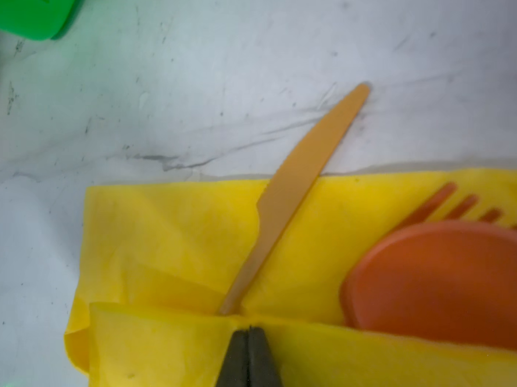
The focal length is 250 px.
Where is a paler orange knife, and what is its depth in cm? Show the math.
Pixel: (290, 184)
Endpoints: (267, 184), (300, 204)
Size in the image = sqrt((300 - 267)^2 + (204 - 184)^2) = 39 px
Real size ≈ 1.5 cm
Distance from the camera = focal length * real size / size in the image = 250 * 1.5 / 39 = 9.6 cm
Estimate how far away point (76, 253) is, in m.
0.160
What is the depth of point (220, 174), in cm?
11.0
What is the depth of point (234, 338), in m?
0.086
